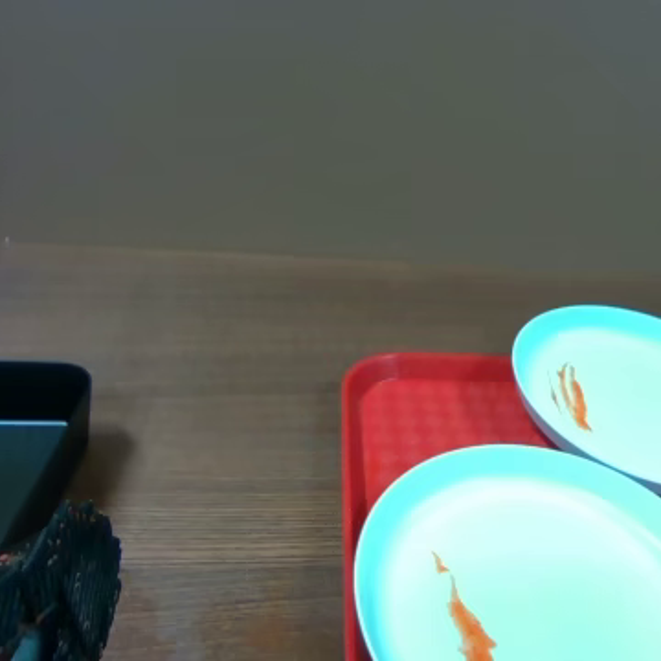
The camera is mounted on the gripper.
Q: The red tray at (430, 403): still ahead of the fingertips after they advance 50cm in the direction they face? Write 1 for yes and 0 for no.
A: 0
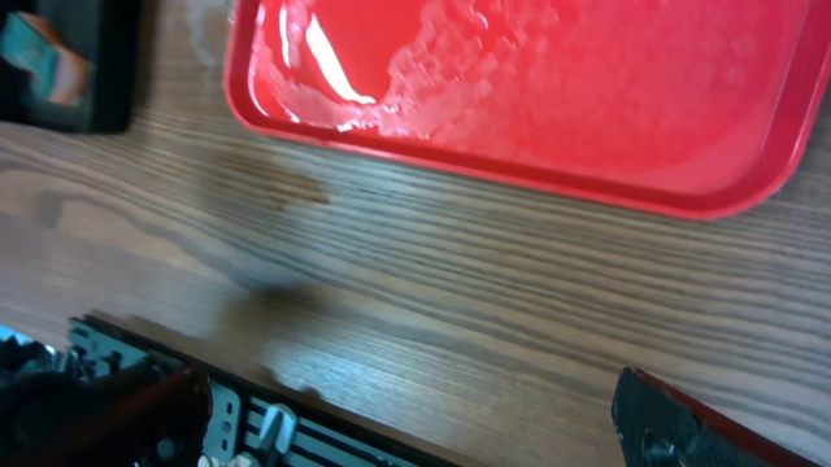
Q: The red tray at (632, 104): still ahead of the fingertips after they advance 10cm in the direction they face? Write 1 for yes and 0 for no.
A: 1
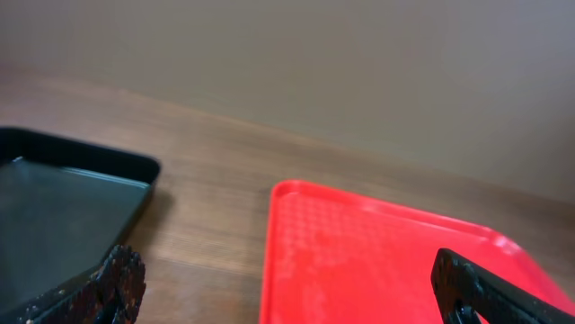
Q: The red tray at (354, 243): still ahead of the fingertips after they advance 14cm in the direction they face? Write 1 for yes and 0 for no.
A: 1
